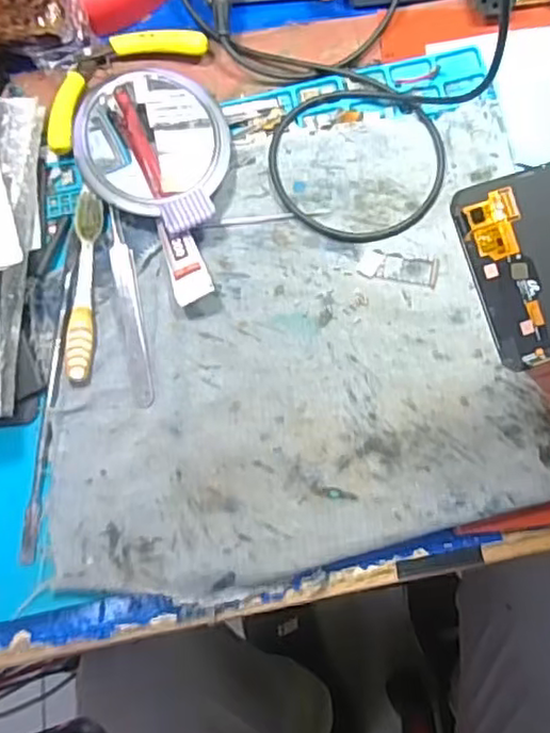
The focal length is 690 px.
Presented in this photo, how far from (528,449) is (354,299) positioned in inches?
4.37

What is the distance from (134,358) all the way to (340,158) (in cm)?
15.3

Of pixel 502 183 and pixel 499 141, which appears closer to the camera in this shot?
pixel 502 183

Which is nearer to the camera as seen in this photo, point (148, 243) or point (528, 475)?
point (528, 475)

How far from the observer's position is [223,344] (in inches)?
13.85

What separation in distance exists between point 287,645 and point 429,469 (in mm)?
820

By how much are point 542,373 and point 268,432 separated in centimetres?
13.2

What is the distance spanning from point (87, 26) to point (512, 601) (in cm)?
51.1

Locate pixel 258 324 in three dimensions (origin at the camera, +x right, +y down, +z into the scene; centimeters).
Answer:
(-0.8, -2.3, 35.4)

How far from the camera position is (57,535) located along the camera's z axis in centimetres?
33.6

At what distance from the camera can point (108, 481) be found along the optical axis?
13.34 inches

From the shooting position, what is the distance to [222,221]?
0.370 m

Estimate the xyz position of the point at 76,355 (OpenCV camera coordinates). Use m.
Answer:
(-0.097, -0.007, 0.350)

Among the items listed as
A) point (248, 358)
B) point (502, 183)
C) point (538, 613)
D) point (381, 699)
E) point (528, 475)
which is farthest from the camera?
point (381, 699)

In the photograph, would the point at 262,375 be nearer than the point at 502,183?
No

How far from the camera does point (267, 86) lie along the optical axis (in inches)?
15.46

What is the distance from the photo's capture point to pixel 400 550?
1.066ft

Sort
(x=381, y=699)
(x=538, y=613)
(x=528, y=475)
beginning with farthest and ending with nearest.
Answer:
(x=381, y=699)
(x=538, y=613)
(x=528, y=475)

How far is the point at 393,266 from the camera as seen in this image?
351 mm

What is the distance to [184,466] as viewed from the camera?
33.8 cm

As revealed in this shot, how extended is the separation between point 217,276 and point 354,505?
13.5 cm

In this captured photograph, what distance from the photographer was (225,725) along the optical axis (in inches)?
22.26

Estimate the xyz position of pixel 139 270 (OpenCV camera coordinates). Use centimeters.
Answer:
(-7.0, -5.2, 36.2)
